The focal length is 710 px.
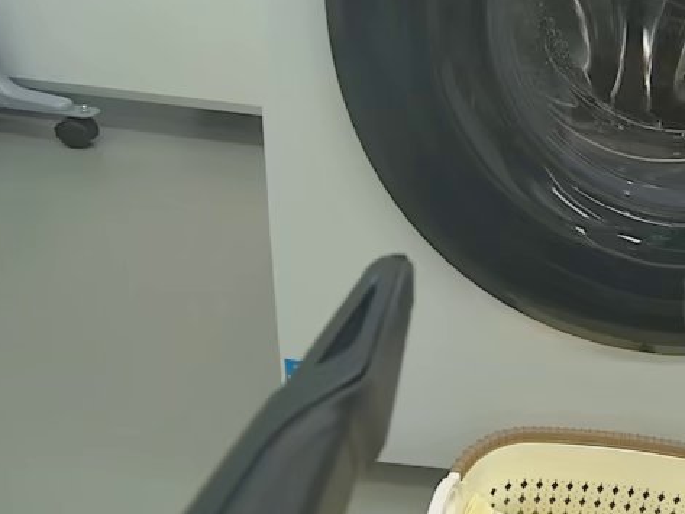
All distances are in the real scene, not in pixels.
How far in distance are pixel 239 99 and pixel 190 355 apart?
1.808 ft

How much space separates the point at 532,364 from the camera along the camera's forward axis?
1.910 ft

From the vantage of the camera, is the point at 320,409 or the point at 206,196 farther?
the point at 206,196

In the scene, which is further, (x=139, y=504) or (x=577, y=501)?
(x=139, y=504)

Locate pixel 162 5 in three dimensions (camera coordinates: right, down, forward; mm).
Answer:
(-281, -402, 1210)

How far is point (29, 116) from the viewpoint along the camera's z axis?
1388 mm

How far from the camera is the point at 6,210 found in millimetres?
1145

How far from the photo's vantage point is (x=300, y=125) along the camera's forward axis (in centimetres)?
51.3

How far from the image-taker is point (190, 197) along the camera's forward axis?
1.165m

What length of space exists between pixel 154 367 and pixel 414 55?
0.533 metres

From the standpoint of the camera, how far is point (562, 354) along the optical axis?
0.569 meters

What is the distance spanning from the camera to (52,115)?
4.395ft

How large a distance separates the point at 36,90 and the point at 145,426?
807 millimetres

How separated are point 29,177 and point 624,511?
100.7 cm

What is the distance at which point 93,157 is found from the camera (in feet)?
4.216

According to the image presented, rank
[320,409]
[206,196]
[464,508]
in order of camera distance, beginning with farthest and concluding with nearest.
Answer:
[206,196] > [464,508] > [320,409]

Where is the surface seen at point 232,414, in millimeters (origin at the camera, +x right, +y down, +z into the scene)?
(-102, 154, 787)

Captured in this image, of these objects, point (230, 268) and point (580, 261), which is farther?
point (230, 268)

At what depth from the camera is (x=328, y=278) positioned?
582 mm

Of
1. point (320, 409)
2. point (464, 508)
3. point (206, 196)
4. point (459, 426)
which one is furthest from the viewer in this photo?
point (206, 196)

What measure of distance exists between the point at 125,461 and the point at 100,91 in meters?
0.775

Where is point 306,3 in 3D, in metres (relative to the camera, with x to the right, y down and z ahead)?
(-0.024, -0.161, 0.463)

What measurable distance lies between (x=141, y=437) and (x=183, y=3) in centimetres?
71.4
